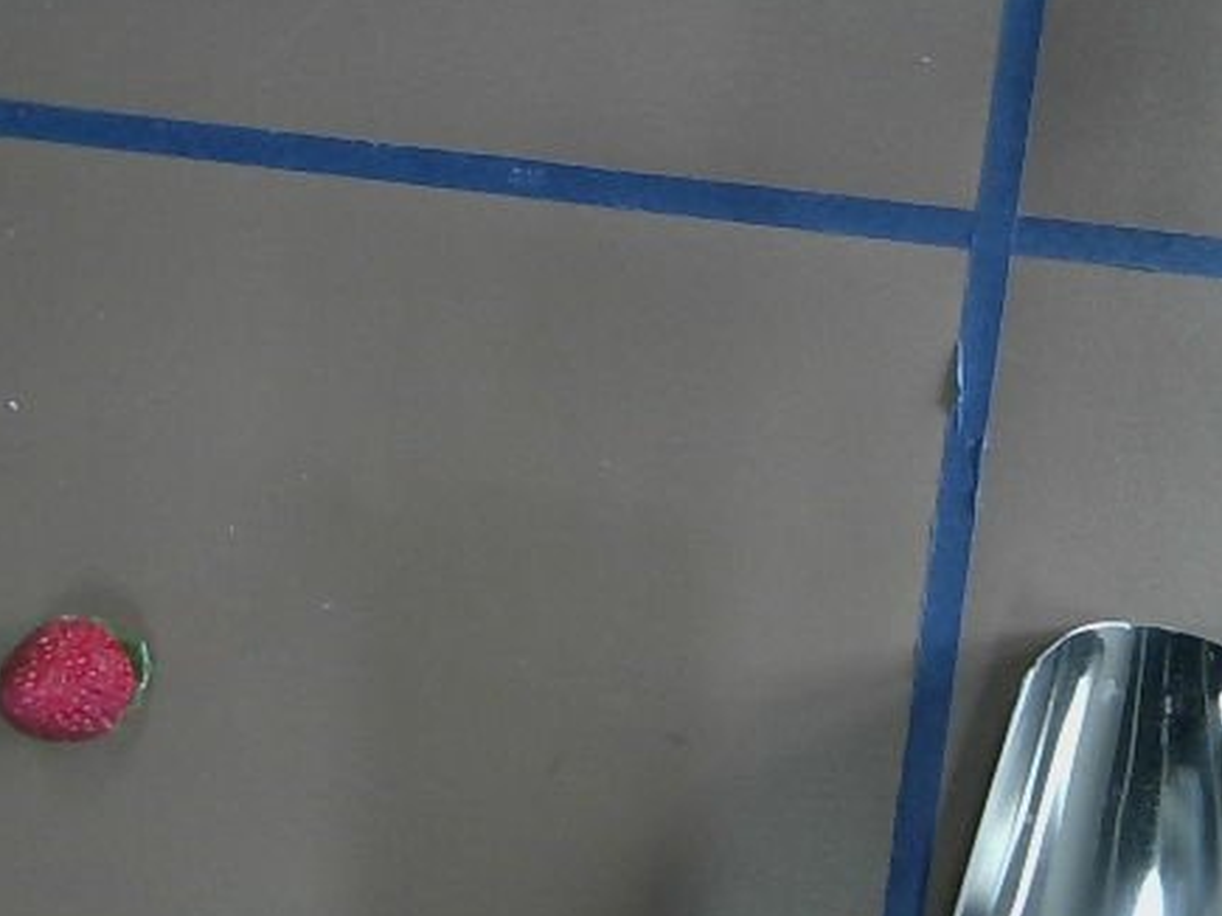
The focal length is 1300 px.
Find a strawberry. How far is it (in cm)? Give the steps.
Location: (68, 681)
Edges: (43, 738), (100, 622)
Size in pixels = sqrt((100 - 43)**2 + (738 - 622)**2) = 129 px
Actual size ~ 3.1 cm
Distance = focal length * actual size / size in pixels = 1300 * 3.1 / 129 = 31.2 cm
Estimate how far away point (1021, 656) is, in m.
0.324
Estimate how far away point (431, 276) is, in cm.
33.9
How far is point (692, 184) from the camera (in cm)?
33.4
